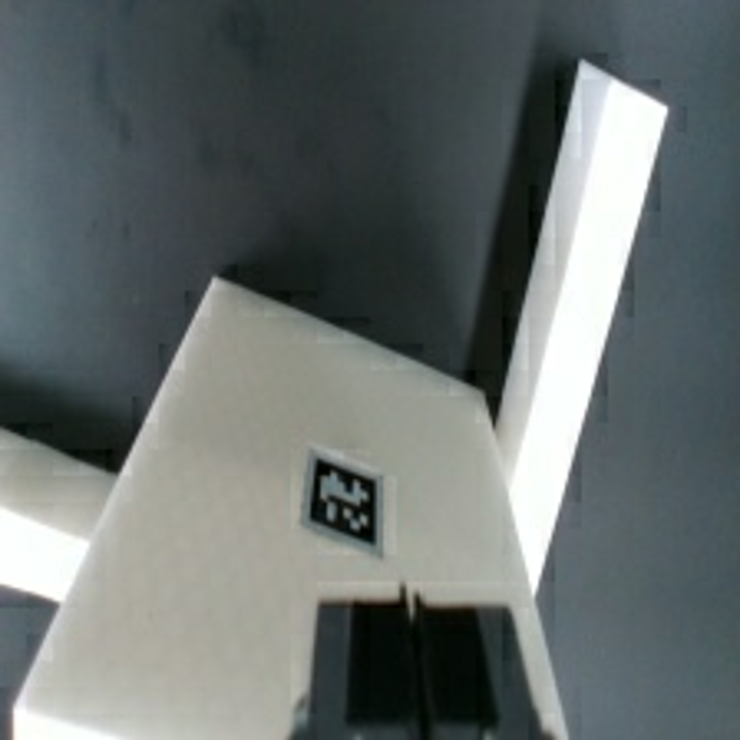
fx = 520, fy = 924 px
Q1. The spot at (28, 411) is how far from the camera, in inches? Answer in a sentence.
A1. From where the picture was taken, the spot at (28, 411) is about 9.2 inches away.

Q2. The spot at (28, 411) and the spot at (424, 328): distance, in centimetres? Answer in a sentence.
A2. The distance of the spot at (28, 411) from the spot at (424, 328) is about 17.8 centimetres.

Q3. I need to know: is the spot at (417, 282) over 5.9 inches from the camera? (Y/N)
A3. Y

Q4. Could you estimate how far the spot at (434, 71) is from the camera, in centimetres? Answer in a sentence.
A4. The camera sees the spot at (434, 71) at a depth of 20.1 centimetres.

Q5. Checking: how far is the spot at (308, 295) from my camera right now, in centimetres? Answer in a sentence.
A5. The spot at (308, 295) lies at roughly 22.2 centimetres from the camera.

